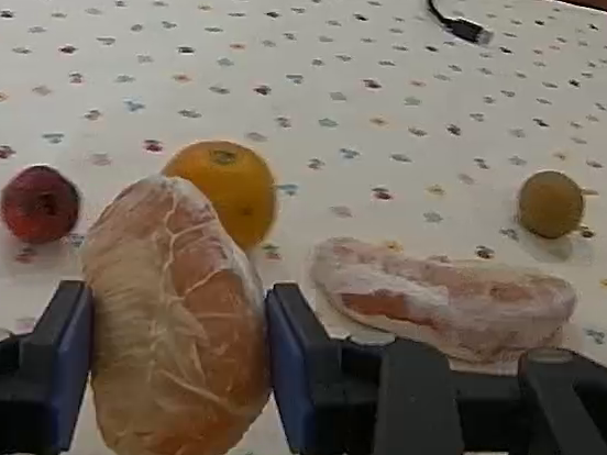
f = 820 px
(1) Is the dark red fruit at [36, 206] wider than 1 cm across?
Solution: Yes
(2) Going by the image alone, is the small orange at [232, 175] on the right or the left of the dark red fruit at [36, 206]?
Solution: Right
